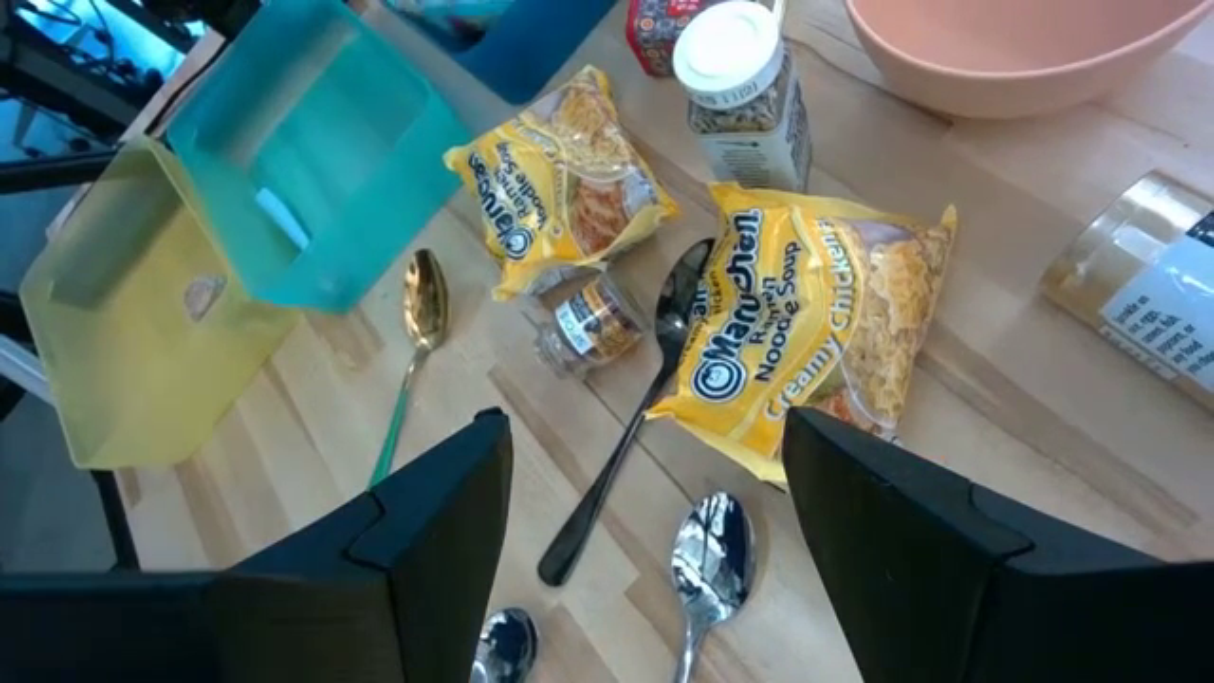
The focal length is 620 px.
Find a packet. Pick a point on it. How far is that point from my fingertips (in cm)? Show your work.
Where the fingertips would meet: at (663, 444), depth ≈ 10.9 cm
Packet: at (824, 272), depth ≈ 25.9 cm
Forward = object depth − fingertip depth = 25.9 − 10.9 = 15.0 cm
Right of the fingertips ≈ 8.2 cm
Down from the fingertips ≈ -4.7 cm
Total distance = √(forward² + right² + down²) = √(15.0² + 8.2² + (-4.7)²) = 17.7 cm
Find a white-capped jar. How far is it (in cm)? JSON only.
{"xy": [735, 69], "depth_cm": 24.9}
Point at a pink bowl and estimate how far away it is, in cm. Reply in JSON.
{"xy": [979, 57], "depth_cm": 30.8}
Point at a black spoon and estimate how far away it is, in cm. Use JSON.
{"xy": [672, 325], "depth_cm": 32.3}
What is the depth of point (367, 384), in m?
0.433
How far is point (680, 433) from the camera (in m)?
0.328
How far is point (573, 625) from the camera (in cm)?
32.3
